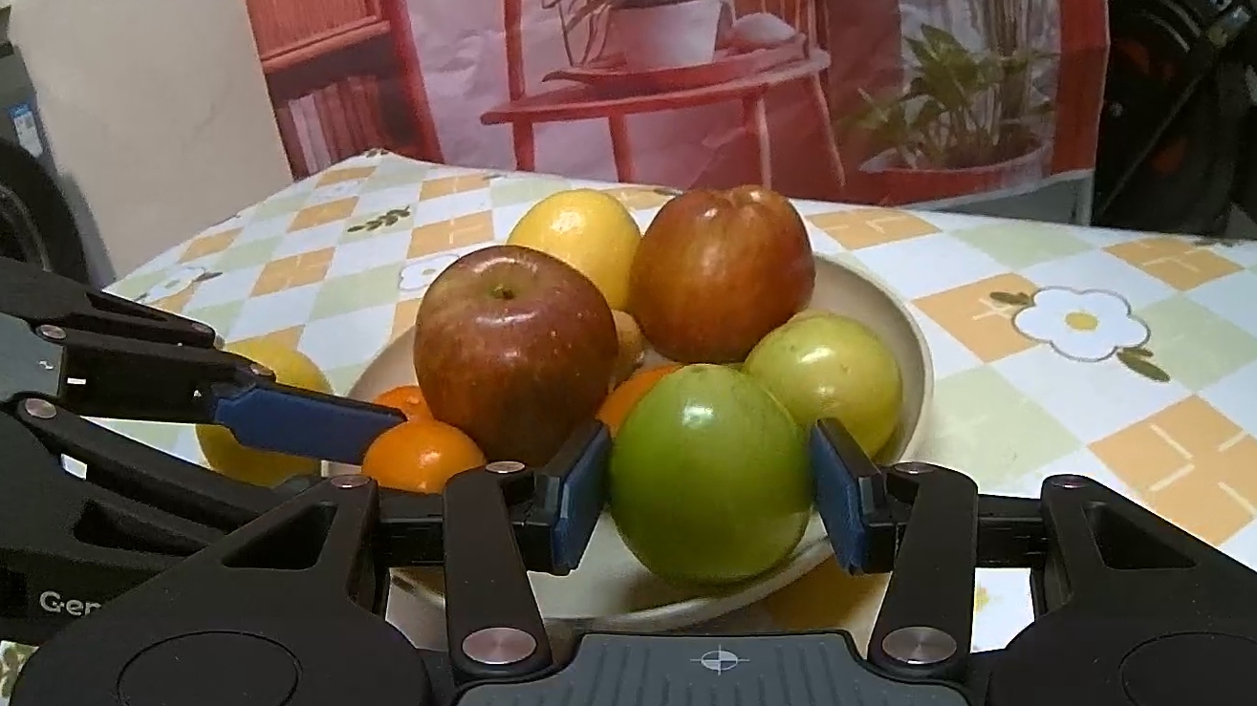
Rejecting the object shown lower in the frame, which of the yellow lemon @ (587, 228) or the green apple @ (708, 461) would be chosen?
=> the yellow lemon
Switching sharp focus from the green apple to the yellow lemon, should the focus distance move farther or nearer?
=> farther
